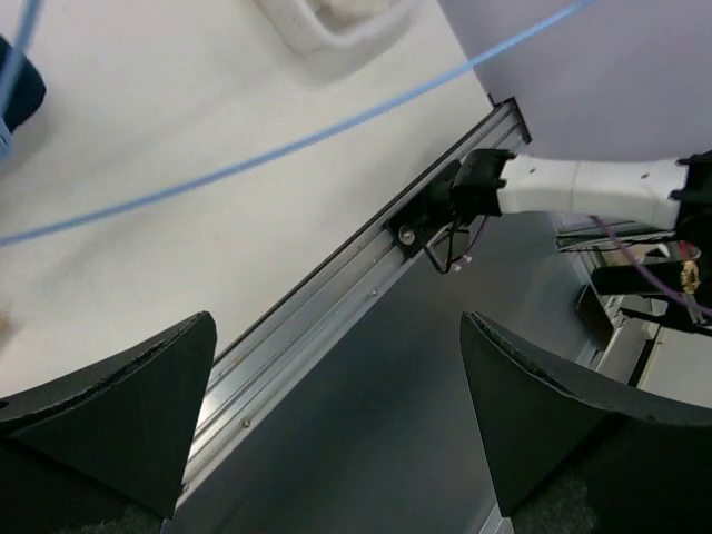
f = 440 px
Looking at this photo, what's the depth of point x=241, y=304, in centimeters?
52.2

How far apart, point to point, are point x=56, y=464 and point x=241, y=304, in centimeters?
45.9

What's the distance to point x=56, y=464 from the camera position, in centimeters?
7.1

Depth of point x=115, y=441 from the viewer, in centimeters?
8.8

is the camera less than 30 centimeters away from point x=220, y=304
no

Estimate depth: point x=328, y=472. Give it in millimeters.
567

